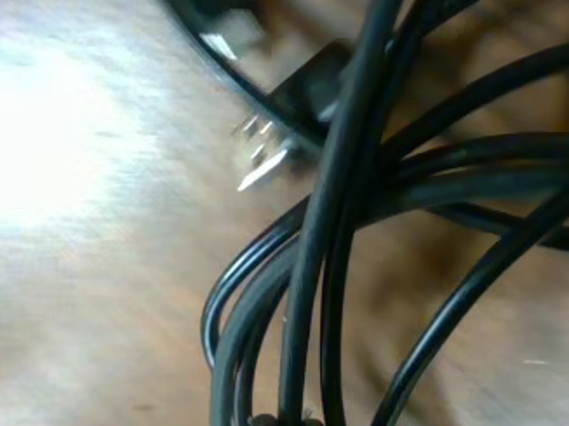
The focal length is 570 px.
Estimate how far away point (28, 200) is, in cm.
15.2
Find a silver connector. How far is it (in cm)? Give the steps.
Position in the image: (261, 146)
Edge pixels: (240, 125), (271, 176)
Size in pixels = sqrt((271 - 240)**2 + (176 - 125)**2) = 60 px
True size ~ 1.2 cm
Depth = focal length * true size / size in pixels = 570 * 1.2 / 60 = 11.4 cm
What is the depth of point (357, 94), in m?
0.087
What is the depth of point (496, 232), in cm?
9.1
